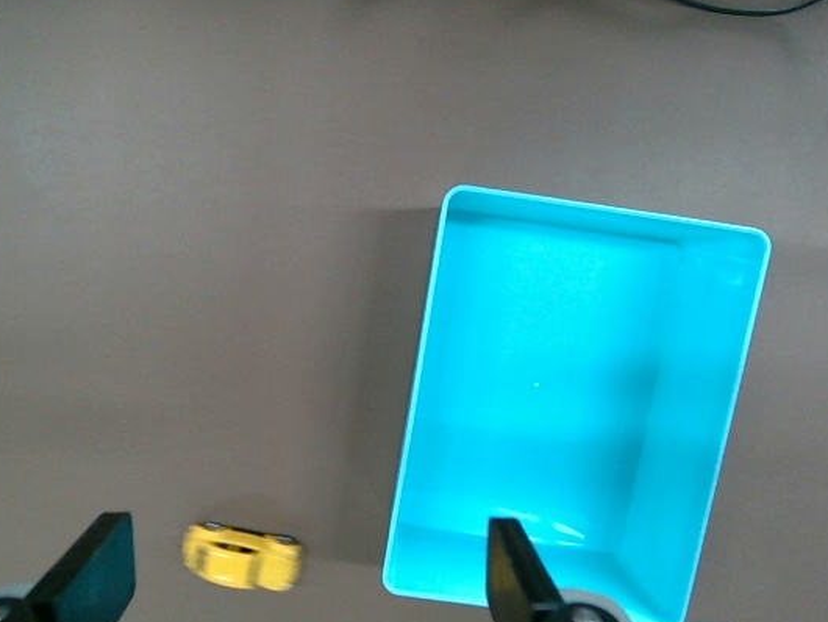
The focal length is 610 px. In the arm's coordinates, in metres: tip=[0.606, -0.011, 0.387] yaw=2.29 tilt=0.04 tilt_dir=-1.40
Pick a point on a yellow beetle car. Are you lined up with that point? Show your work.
Yellow beetle car: at (231, 557)
Where the gripper would land: (354, 334)
Error right in the picture: about -0.116 m
Error up in the picture: about -0.201 m
Picture right, in the arm's axes = (cos(yaw), sin(yaw)) = (cos(2.29), sin(2.29)) = (-0.659, 0.752)
Picture up, in the arm's axes = (-sin(yaw), cos(yaw)) = (-0.752, -0.659)
Move = error right * picture right + error up * picture up = -0.116 * (-0.659, 0.752) + (-0.201) * (-0.752, -0.659) = (0.228, 0.045) m
New position = tip + move = (0.606, -0.011) + (0.228, 0.045) = (0.834, 0.034) m
Distance to move = sqrt(0.228^2 + 0.045^2) = 0.232 m
Lined up (within 0.02 m)? 0.232 >= 0.02, so no
